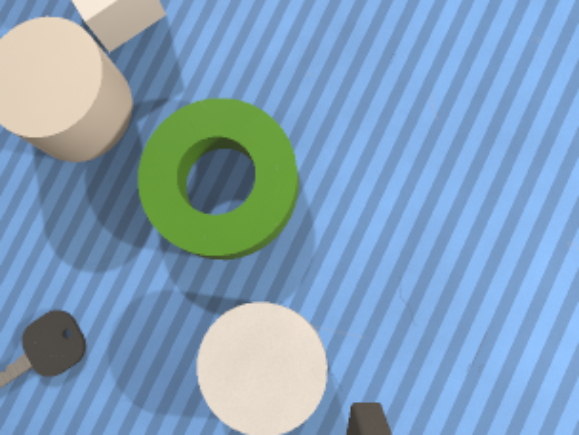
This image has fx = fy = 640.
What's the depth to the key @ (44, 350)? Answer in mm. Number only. 261
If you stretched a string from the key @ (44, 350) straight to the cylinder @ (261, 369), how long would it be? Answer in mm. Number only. 98
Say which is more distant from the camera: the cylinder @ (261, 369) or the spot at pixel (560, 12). spot at pixel (560, 12)
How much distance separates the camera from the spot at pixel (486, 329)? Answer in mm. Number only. 258
